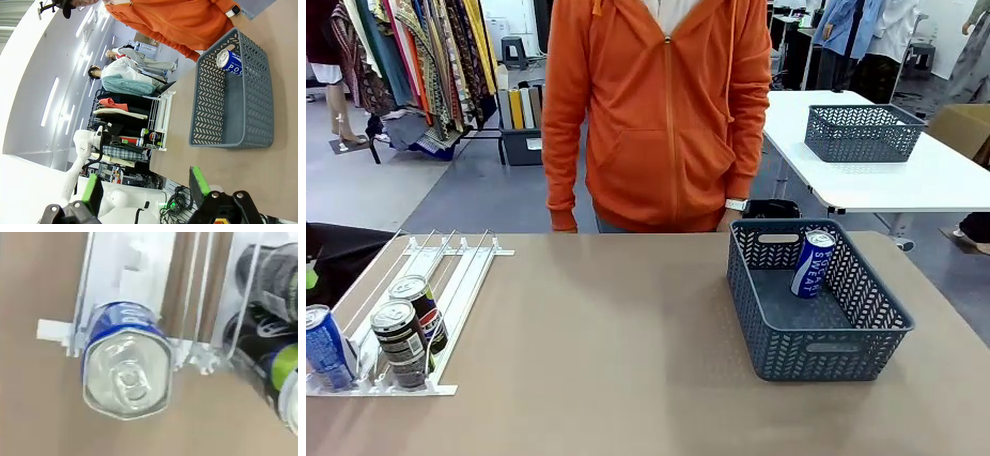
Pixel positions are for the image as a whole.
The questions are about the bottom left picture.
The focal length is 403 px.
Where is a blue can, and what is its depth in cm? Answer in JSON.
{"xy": [126, 369], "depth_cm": 20.9}
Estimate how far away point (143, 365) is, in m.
0.210
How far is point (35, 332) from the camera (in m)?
0.352
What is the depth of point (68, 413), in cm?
37.8
